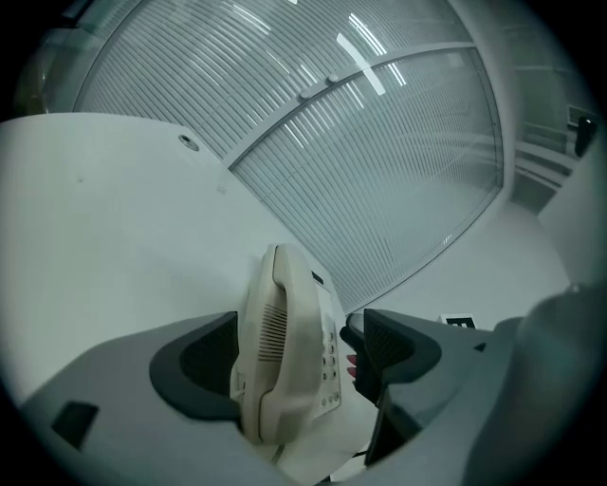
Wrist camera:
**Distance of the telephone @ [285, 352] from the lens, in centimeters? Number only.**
9.3

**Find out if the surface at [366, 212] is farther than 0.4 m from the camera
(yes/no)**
Yes.

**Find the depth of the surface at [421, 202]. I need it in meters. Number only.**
0.573

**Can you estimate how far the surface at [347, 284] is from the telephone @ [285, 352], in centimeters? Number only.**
76.2

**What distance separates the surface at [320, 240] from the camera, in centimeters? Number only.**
62.5

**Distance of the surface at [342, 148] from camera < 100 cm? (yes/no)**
Yes.

